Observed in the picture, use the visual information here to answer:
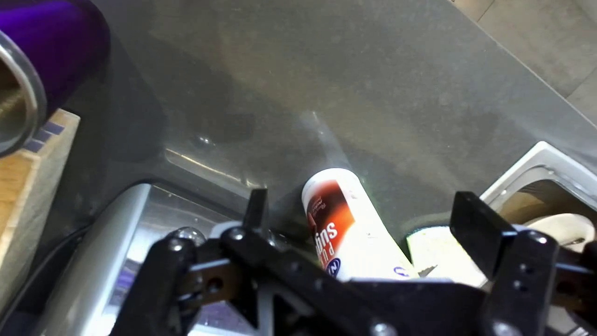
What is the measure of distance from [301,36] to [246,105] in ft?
0.298

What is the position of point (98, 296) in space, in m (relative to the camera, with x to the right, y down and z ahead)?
(-0.149, 0.095, 0.255)

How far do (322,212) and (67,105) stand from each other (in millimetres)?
280

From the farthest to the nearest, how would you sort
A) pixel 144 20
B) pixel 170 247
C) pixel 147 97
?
pixel 147 97
pixel 144 20
pixel 170 247

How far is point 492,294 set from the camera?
82 mm

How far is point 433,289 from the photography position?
3.72 inches

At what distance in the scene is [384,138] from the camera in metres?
0.412

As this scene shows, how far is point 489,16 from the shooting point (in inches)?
49.34

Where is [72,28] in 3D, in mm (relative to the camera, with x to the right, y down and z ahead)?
(-162, -100, 246)

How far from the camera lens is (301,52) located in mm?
344

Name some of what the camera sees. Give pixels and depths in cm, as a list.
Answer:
- sugar can [355,228]: 33.4 cm

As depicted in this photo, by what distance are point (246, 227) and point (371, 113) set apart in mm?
301

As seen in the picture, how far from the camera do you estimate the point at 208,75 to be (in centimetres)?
34.3

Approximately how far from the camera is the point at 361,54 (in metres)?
0.354

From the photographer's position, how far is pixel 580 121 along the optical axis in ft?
1.462

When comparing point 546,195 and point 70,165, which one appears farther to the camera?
point 546,195

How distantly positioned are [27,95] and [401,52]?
1.046 ft

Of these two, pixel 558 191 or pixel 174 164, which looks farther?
pixel 558 191
